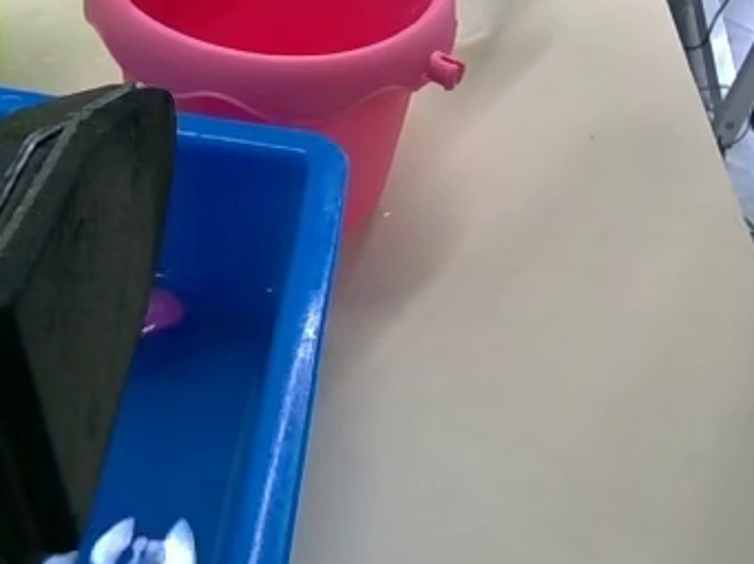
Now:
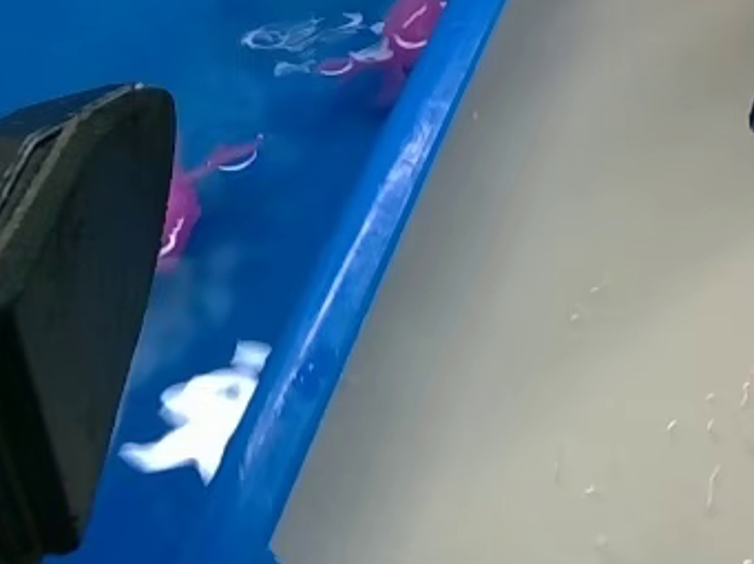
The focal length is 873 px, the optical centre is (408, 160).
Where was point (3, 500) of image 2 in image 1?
on the gripper
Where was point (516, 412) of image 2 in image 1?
out of view
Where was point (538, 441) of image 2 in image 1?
out of view
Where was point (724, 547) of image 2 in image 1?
out of view
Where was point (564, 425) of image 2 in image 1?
out of view
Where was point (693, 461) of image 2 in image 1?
out of view
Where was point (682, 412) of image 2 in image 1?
out of view
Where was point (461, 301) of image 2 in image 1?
out of view
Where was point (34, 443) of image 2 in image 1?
on the gripper
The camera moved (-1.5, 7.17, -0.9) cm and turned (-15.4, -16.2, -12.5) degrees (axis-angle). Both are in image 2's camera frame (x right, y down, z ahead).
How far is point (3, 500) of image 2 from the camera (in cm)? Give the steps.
In image 1: it moves with the camera, so can't triangulate
Estimated depth ~ 6.2 cm
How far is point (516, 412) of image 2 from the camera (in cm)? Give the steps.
In image 1: out of view, so can't triangulate
Estimated depth ~ 19.8 cm
